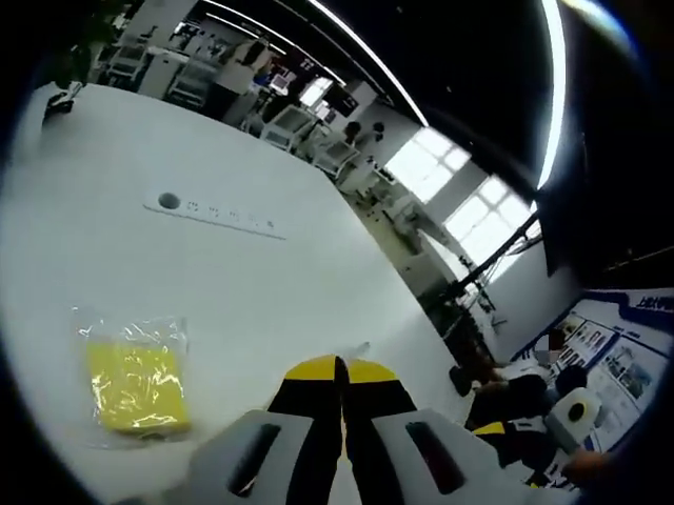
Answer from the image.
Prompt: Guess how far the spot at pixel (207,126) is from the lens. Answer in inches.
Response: 22.5in

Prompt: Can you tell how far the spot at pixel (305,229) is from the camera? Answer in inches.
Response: 21.3in

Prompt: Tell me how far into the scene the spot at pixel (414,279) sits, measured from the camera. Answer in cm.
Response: 324.3cm

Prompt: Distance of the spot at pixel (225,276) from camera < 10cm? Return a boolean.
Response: false

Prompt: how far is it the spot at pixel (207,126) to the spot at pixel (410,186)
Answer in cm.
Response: 503.8cm

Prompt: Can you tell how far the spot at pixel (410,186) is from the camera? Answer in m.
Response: 5.007m

